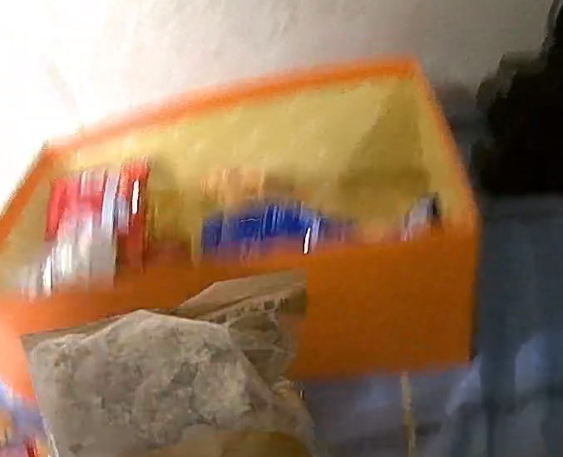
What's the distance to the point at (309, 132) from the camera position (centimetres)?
Roughly 43.3 centimetres.
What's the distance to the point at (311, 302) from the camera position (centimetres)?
Roughly 26.0 centimetres.
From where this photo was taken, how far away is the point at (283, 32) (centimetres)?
Roughly 43.7 centimetres.
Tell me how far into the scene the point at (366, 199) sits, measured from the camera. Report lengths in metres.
Roughly 0.442 metres.
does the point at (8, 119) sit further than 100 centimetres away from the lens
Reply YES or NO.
NO.
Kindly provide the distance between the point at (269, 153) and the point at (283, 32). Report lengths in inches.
Roughly 4.4 inches.
